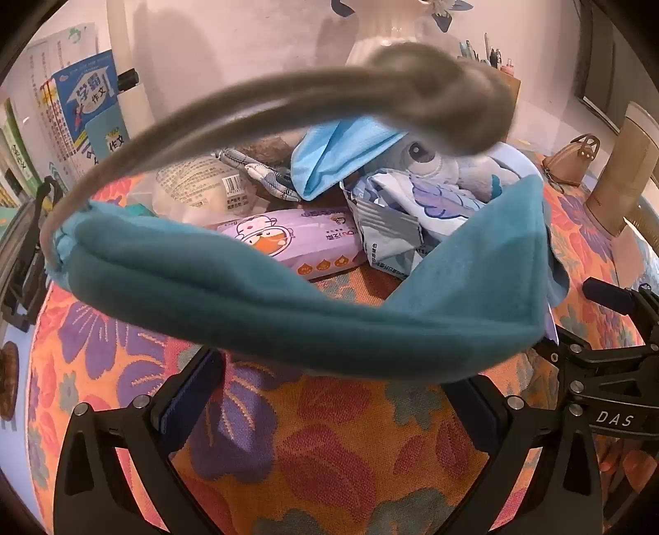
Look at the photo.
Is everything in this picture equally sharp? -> No, the grayish-brown end of the item nearest the camera is blurry, while the patterned cloth and other items are clearer.
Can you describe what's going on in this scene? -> A black gripper reaches over a table covered with an orange cloth patterned with purple, red and green flowers and leaves. A teal, fabric-like item with a grayish-brown strip looms close to the camera, and behind it are packets, a blue cloth-like item and a gray plush toy. Books stand on the left, and a small brown bag sits on the right.
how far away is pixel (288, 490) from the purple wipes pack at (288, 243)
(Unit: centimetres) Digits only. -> 11.5
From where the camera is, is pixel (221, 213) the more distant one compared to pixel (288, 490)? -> yep
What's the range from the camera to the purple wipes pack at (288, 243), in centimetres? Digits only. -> 12.5
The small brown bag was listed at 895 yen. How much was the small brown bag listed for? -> 895 yen
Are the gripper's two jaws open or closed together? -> The jaws are open, with a wide gap between them.
